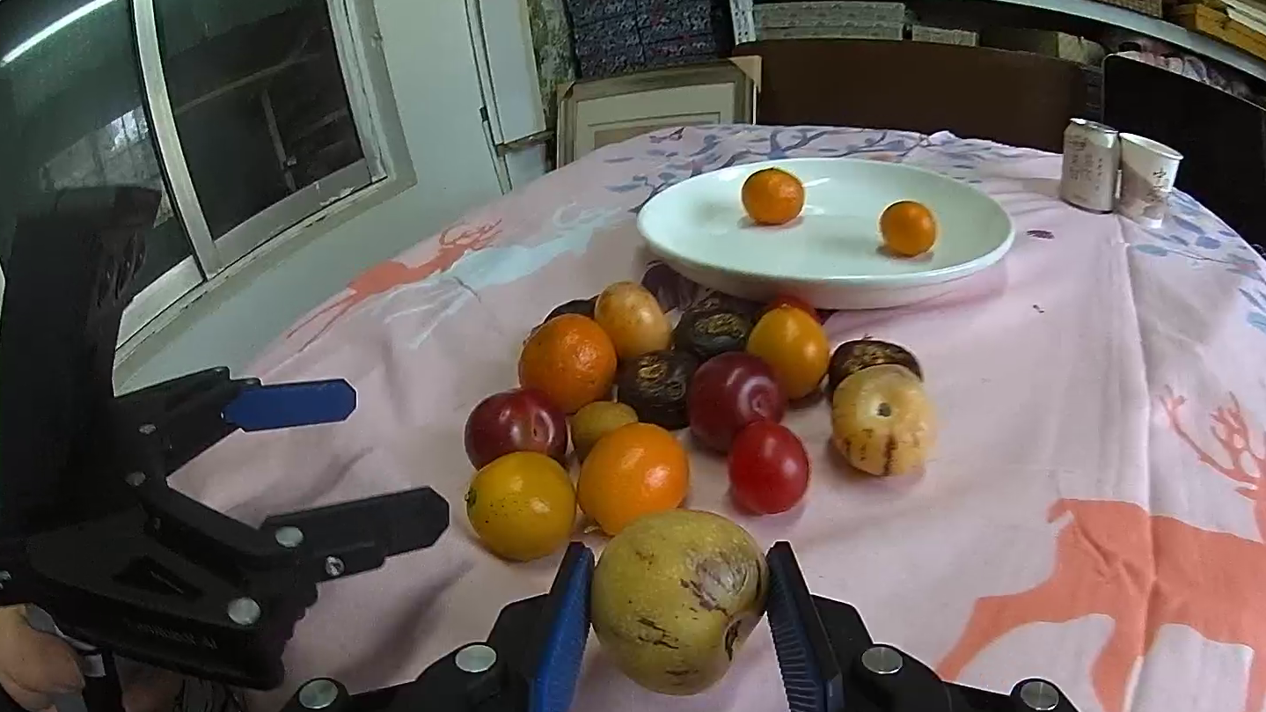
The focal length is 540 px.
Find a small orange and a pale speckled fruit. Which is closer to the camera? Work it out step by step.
Small orange: pixel (568, 358), depth ≈ 22.8 cm
Pale speckled fruit: pixel (680, 581), depth ≈ 10.4 cm
Depths: 10.4 < 22.8
Closer: pale speckled fruit
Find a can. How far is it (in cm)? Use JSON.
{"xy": [1091, 143], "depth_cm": 36.2}
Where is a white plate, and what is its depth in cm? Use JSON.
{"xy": [827, 259], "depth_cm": 32.9}
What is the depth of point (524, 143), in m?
1.469
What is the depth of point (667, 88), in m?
1.274
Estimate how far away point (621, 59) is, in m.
1.413
